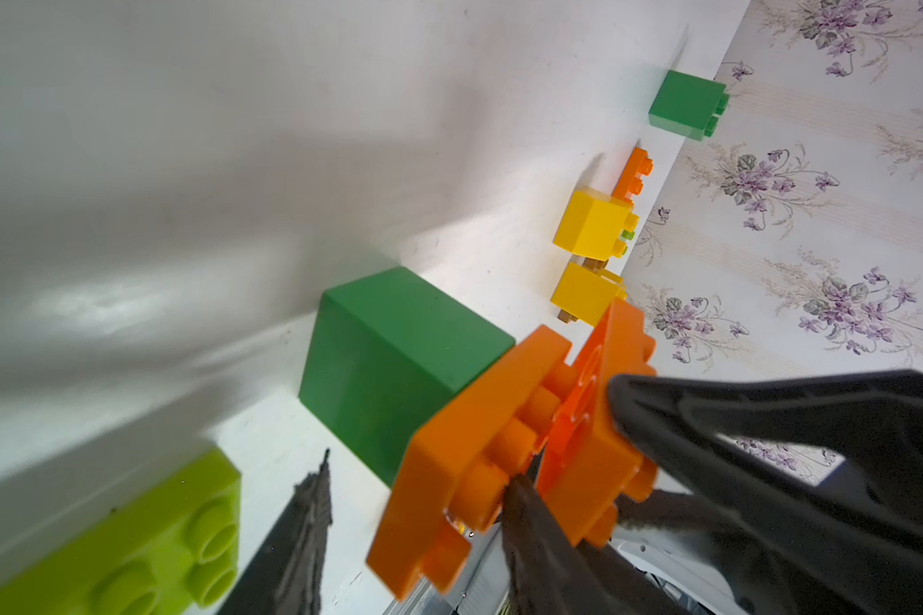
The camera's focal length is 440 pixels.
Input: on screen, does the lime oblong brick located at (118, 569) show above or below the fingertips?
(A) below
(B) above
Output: (A)
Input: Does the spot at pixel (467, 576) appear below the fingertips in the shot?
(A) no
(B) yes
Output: (B)
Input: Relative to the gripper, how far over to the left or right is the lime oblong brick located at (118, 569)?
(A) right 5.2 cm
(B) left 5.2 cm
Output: (B)
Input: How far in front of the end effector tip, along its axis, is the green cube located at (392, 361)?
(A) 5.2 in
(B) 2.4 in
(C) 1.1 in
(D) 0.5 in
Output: (D)
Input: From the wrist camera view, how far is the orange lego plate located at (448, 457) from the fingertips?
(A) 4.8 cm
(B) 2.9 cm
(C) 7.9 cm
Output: (B)
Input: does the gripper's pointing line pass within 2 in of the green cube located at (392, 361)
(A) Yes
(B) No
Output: (A)
